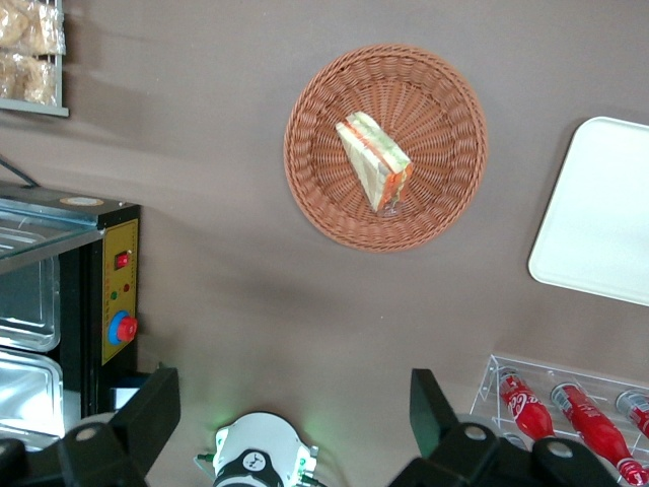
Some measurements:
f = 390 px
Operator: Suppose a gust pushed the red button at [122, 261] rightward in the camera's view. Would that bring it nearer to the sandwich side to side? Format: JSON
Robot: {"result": "yes"}
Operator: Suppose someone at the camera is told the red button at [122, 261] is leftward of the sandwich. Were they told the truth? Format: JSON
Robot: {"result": "yes"}
